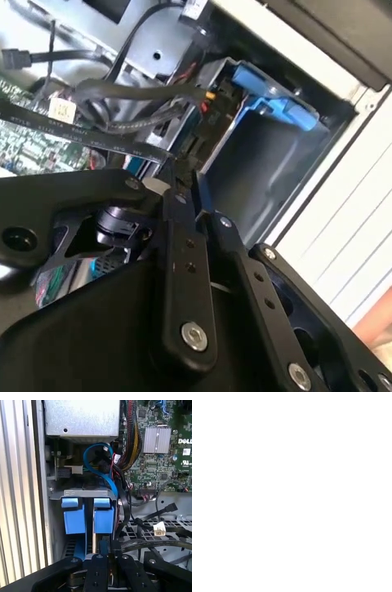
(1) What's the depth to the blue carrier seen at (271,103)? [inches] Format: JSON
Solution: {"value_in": 7.4}
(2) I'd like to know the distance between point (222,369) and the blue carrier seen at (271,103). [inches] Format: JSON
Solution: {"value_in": 6.0}
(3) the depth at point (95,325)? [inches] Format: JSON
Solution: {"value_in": 2.5}
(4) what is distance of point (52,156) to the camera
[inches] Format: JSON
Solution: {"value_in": 11.1}
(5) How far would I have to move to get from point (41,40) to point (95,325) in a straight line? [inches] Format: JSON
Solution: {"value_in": 10.9}
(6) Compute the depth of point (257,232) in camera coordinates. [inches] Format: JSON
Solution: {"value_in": 7.6}
